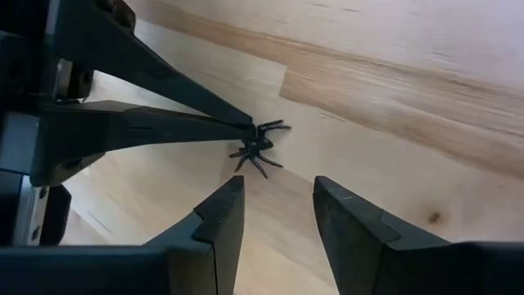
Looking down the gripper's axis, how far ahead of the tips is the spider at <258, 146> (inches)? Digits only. 0.9
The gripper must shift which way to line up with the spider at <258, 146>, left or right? left
